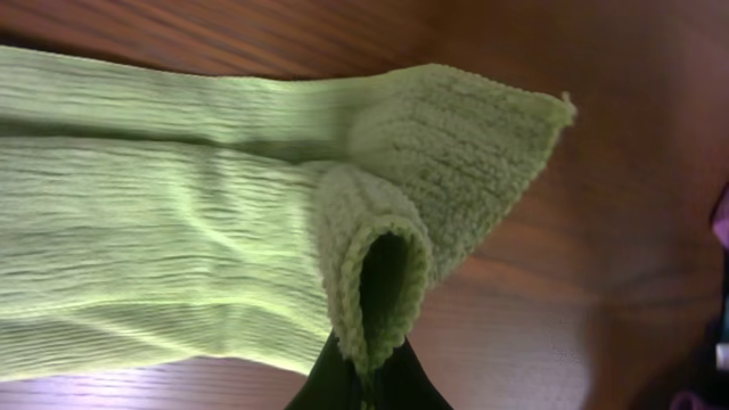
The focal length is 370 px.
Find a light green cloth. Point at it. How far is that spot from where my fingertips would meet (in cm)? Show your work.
Where the fingertips would meet: at (360, 339), depth ≈ 9.5 cm
Light green cloth: at (203, 191), depth ≈ 16.0 cm
Ahead = object depth - fingertip depth = 16.0 - 9.5 = 6.5 cm
Right of the fingertips ≈ -6.8 cm
Down from the fingertips ≈ -4.0 cm
Total distance = √(ahead² + right² + down²) = √(6.5² + (-6.8)² + (-4.0)²) = 10.2 cm
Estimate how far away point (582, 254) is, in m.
0.241
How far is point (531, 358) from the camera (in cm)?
24.7
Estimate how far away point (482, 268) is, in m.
0.221
